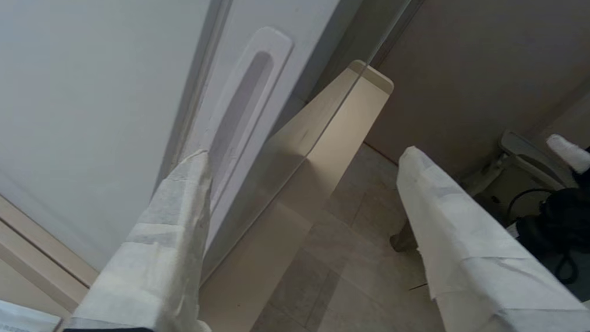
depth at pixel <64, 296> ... 0.32m
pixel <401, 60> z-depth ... 2.00m
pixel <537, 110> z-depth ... 1.79m
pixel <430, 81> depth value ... 1.97m
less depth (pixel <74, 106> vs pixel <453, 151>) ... Pixel <74, 106>
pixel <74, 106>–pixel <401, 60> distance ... 1.95m
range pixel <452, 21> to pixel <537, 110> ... 0.56m
